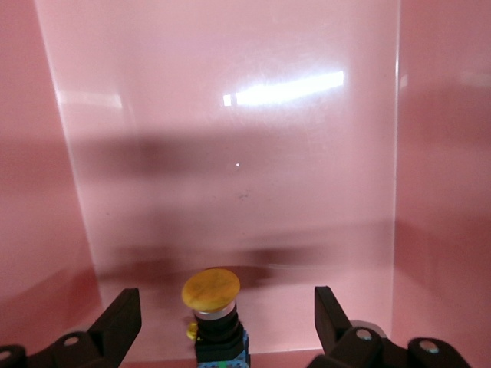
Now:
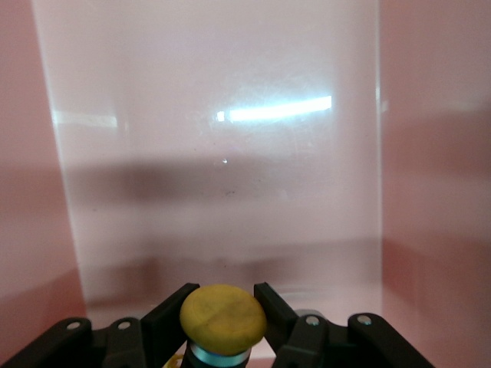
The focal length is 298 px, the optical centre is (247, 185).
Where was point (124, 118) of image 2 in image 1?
[129, 97]
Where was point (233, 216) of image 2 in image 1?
[241, 197]
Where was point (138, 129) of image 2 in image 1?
[143, 108]
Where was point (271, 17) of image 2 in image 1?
out of view
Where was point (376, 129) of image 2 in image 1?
[391, 106]
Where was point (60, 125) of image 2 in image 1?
[64, 105]
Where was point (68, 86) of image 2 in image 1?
[71, 64]
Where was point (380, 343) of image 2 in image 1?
on the gripper
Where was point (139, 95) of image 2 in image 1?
[143, 73]
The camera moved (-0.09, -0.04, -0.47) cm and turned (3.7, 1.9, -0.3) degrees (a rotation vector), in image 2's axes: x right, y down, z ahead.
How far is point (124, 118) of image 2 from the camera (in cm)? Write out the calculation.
Same point in image 1: (129, 97)
Lens distortion: small
Without the rotation = (129, 97) rotated by (-3.7, -1.9, 0.3) degrees = (120, 116)
Shift in x = 120 − 124 = -4 px, too small to triangulate
Depth ≈ 19.7 cm
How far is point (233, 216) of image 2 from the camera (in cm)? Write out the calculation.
Same point in image 1: (241, 197)
Lens distortion: small
Without the rotation = (241, 197) rotated by (-3.7, -1.9, 0.3) degrees = (231, 216)
Shift in x = 231 − 233 = -2 px, too small to triangulate
Depth ≈ 20.9 cm
